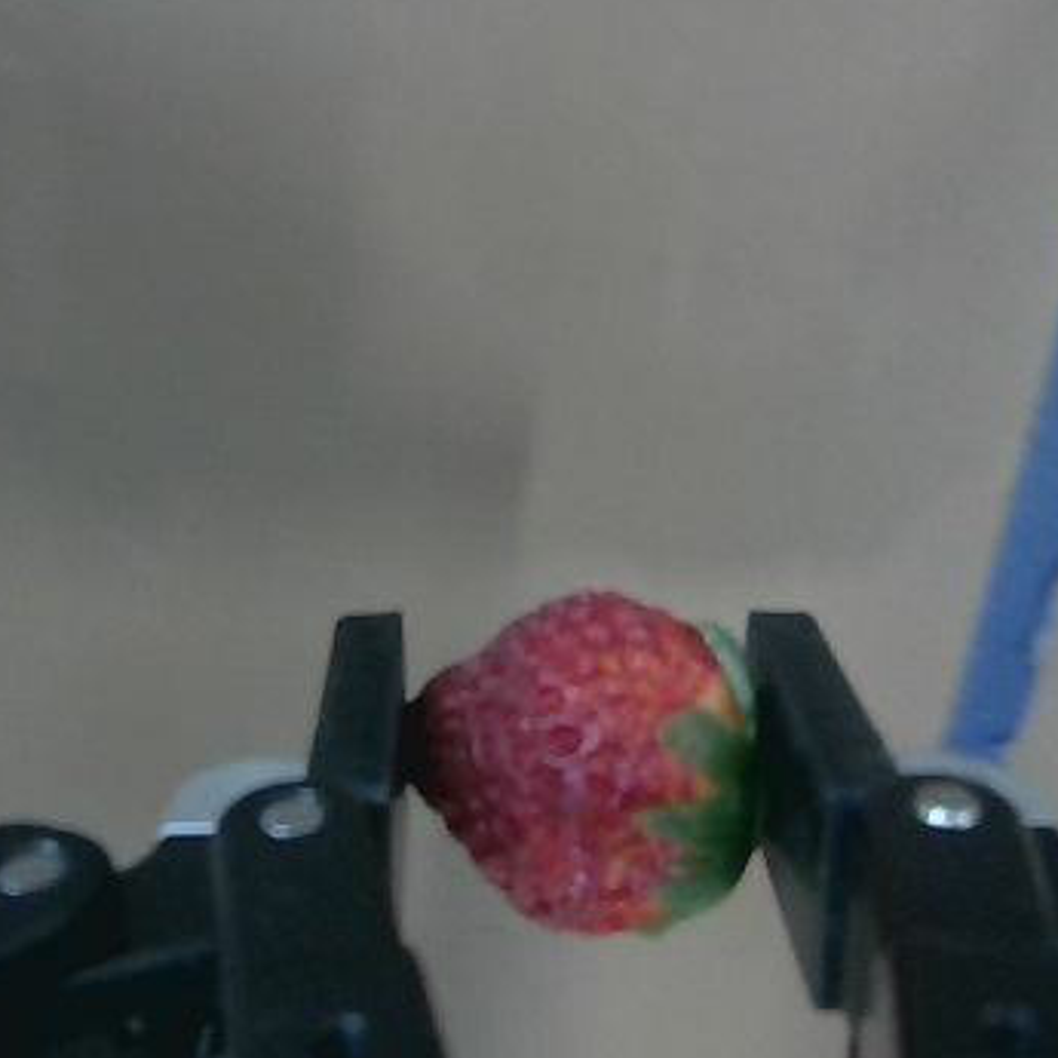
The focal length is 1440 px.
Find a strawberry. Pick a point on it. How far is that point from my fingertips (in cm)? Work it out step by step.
Where the fingertips would meet: at (578, 712), depth ≈ 15.9 cm
Strawberry: at (578, 752), depth ≈ 13.4 cm
Forward = object depth − fingertip depth = 13.4 − 15.9 = -2.5 cm
Right of the fingertips ≈ -0.2 cm
Down from the fingertips ≈ -0.2 cm
Total distance = √(forward² + right² + down²) = √((-2.5)² + (-0.2)² + (-0.2)²) = 2.5 cm
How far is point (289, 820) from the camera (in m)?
0.111
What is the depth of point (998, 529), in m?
0.163
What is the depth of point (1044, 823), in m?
0.123
